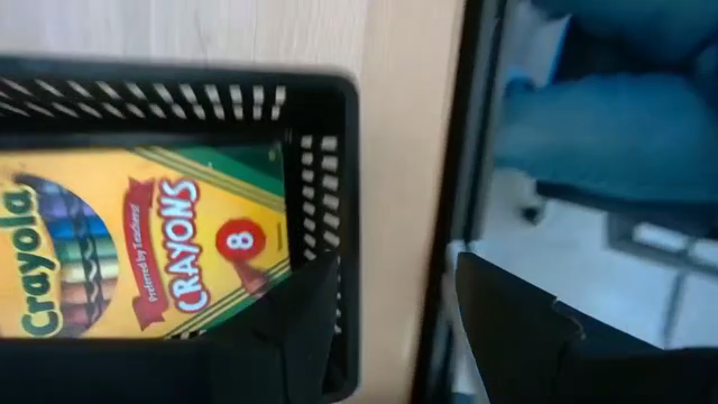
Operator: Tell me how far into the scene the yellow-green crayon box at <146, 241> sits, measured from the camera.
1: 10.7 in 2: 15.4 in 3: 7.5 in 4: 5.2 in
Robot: 4: 5.2 in
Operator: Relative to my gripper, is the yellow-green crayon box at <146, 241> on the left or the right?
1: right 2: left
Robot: 2: left
